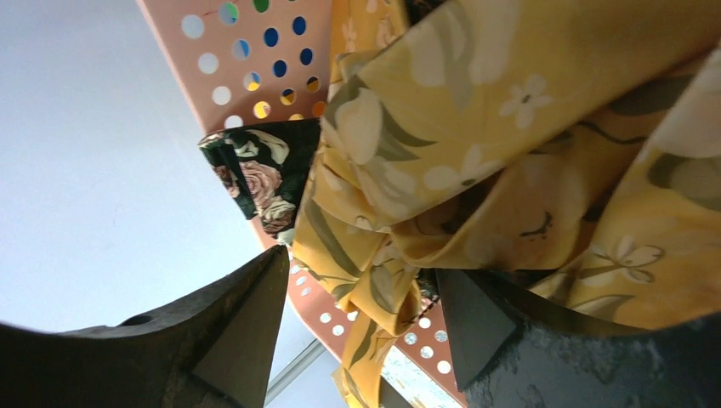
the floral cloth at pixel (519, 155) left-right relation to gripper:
right
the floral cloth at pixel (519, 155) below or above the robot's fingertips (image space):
above
